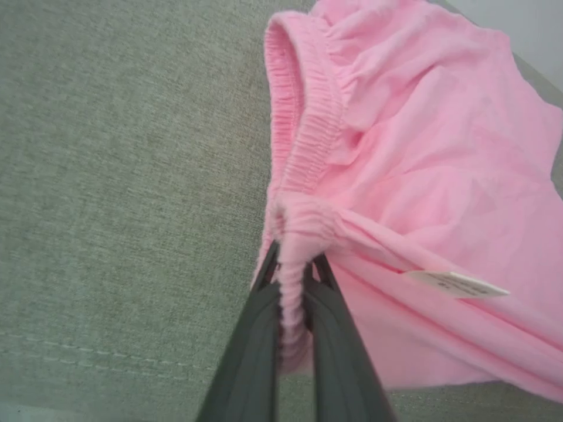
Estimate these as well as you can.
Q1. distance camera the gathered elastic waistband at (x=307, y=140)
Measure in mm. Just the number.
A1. 132

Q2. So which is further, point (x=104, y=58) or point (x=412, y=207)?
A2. point (x=412, y=207)

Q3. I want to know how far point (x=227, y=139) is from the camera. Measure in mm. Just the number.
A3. 144

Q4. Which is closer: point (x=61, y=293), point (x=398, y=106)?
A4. point (x=61, y=293)

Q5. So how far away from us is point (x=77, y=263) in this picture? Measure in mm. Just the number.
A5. 118

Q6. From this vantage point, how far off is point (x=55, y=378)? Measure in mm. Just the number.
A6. 109

